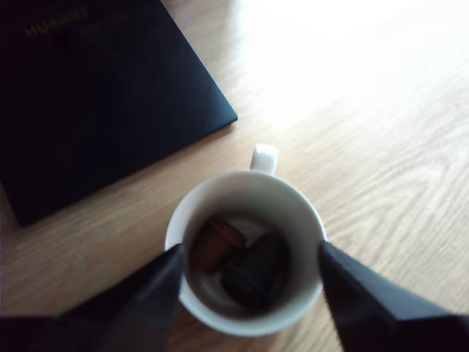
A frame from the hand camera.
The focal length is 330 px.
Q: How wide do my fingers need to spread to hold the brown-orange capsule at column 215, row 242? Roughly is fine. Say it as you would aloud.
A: twenty-five millimetres
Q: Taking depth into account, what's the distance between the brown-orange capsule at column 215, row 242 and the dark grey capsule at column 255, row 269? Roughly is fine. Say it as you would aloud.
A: thirty-one millimetres
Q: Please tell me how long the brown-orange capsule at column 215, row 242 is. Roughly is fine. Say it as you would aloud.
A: thirty-seven millimetres
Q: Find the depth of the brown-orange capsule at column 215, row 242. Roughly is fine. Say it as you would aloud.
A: two hundred seventeen millimetres
